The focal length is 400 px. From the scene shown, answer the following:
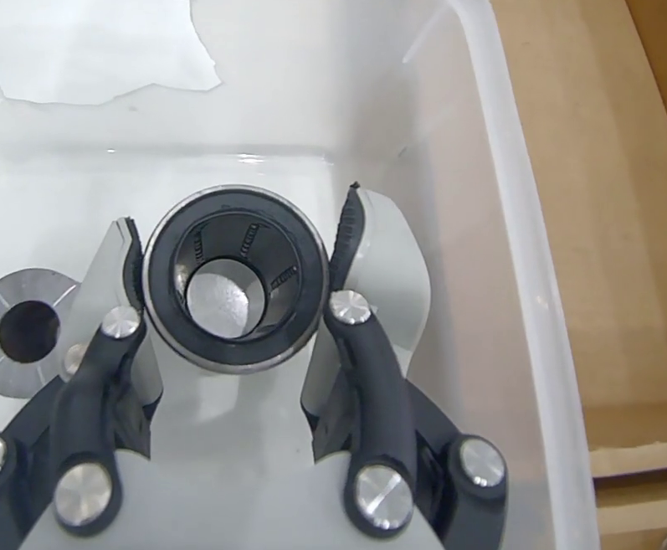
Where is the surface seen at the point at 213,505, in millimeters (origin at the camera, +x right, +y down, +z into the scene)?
(-17, 33, 59)

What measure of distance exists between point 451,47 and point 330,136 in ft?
0.26

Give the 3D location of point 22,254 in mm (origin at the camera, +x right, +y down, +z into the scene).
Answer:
(-135, -7, 151)

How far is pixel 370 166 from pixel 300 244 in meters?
0.08

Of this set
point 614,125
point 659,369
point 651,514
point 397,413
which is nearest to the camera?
point 397,413

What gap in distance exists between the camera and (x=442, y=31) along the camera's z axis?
4.55 inches

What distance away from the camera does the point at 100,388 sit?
0.230 ft

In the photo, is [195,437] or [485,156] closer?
[485,156]

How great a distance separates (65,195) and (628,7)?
0.38m

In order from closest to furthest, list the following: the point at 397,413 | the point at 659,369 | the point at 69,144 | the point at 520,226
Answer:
the point at 397,413, the point at 520,226, the point at 69,144, the point at 659,369

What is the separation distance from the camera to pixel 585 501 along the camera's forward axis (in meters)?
0.09

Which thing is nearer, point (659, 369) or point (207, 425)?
point (207, 425)

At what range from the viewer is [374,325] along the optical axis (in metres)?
0.09

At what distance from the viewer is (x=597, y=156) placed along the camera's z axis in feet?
0.79

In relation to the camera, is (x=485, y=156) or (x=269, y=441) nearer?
(x=485, y=156)

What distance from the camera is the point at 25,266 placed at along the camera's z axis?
0.497 ft

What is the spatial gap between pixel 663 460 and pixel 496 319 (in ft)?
0.27

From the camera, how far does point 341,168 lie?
7.71 inches

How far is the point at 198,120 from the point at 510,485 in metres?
0.16

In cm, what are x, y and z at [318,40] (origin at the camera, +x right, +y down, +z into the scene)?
(-0.4, -7.6, 12.3)

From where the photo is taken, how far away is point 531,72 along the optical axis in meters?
0.24

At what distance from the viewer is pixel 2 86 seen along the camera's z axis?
0.12 m

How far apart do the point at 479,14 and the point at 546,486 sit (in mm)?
116
